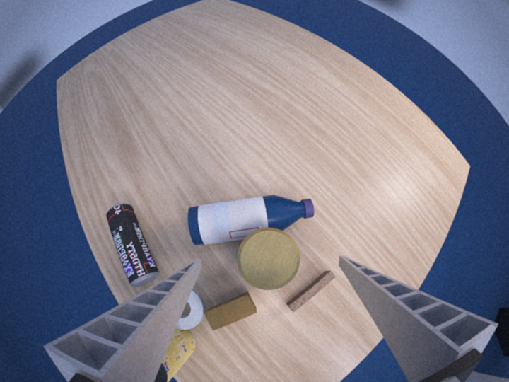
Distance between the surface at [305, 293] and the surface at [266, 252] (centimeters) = 12.6
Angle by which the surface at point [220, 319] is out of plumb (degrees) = 90
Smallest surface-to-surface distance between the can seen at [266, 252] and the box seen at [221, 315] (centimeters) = 1.7
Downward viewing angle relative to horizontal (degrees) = 68
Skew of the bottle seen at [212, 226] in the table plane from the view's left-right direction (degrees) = 9
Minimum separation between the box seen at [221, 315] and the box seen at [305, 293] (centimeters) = 4.6
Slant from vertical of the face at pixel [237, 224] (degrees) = 63
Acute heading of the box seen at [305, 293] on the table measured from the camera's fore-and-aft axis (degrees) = 52
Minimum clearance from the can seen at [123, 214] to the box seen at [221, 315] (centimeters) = 9.1
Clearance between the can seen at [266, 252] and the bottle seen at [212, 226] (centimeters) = 0.6
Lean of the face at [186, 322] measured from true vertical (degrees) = 89
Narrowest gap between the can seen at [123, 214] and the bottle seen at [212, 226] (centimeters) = 7.4
